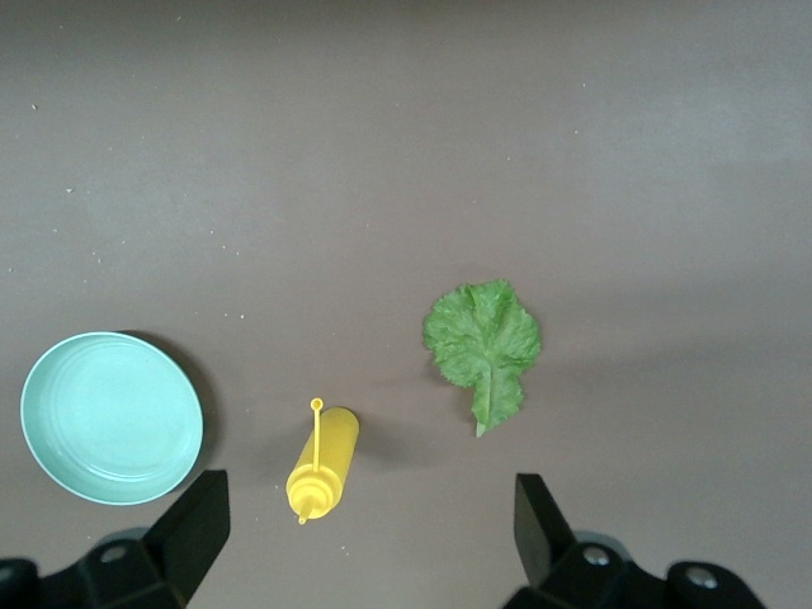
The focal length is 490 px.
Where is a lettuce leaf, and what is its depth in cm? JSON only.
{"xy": [484, 339], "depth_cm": 51.7}
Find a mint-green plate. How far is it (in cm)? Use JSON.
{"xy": [111, 412], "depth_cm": 54.9}
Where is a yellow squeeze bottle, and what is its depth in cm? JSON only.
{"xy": [314, 487], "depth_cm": 40.2}
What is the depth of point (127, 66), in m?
0.496
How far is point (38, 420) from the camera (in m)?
0.540
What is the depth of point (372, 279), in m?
0.525
